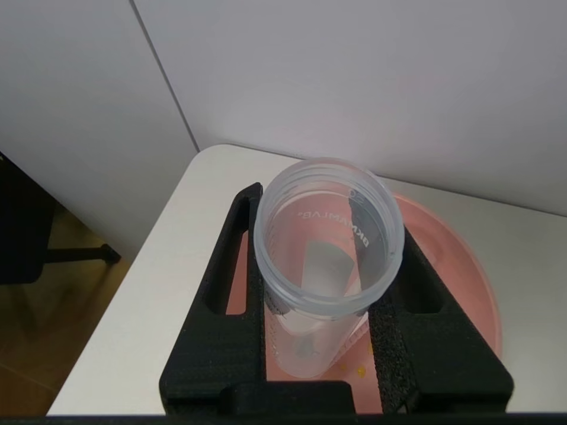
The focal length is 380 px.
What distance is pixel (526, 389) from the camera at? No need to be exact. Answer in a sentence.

From the viewpoint of this photo, pixel (526, 389) is 24 centimetres away.

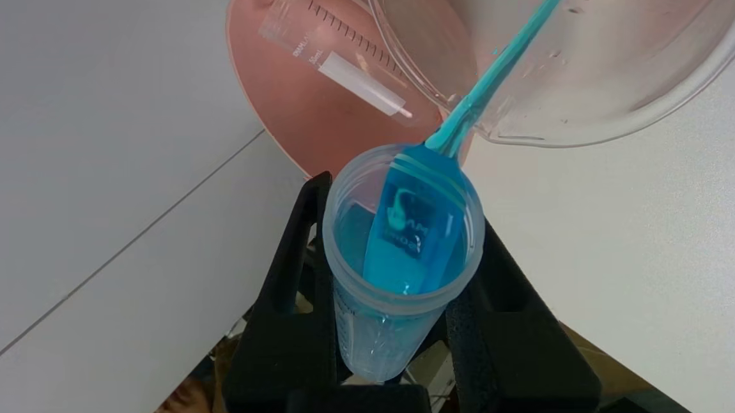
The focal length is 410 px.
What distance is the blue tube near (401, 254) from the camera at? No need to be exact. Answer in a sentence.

From the viewpoint of this photo, the blue tube near (401, 254) is 9 centimetres away.

